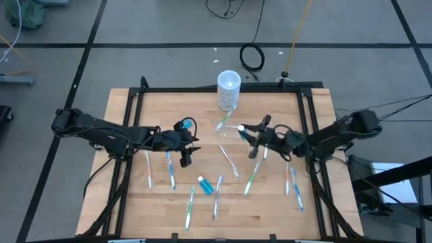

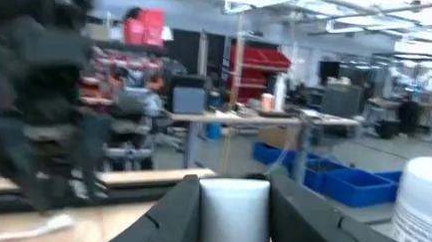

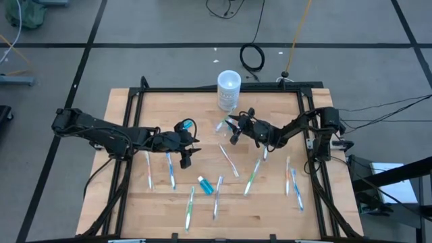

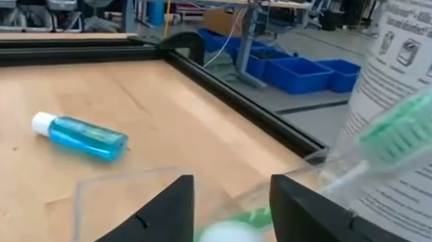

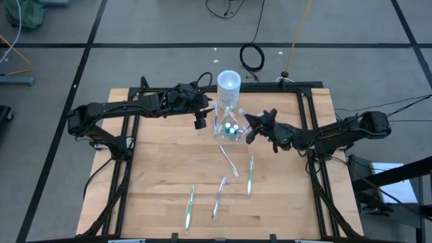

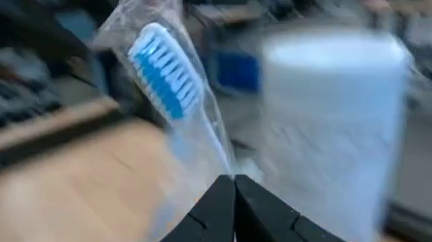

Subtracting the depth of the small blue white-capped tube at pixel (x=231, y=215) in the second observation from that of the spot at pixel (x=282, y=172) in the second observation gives 3.20 m.
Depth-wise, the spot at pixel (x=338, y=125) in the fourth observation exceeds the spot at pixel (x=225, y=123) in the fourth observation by 2.18 m.
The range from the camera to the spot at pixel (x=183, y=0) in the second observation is 5.04 m.
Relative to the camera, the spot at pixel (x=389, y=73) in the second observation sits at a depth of 5.72 m.
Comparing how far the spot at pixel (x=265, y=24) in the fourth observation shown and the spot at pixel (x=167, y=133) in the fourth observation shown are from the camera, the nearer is the spot at pixel (x=167, y=133) in the fourth observation shown.
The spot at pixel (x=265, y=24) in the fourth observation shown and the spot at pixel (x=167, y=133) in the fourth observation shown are 2.95 m apart.
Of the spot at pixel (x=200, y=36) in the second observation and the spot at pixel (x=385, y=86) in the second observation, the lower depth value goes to the spot at pixel (x=200, y=36) in the second observation.
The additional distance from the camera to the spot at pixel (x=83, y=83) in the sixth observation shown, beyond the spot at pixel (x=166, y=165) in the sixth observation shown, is 3.04 m.
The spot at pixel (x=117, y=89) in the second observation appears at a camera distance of 2.13 m.
